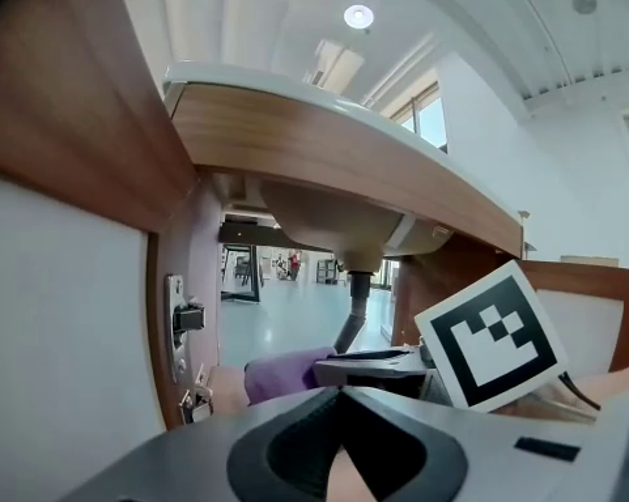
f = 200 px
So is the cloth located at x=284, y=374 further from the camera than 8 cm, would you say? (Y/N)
Y
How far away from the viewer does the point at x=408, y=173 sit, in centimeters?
roughly 18.0 cm
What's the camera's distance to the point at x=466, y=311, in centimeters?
roughly 8.1 cm
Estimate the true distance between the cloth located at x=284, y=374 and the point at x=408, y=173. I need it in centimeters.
roughly 23.9 cm
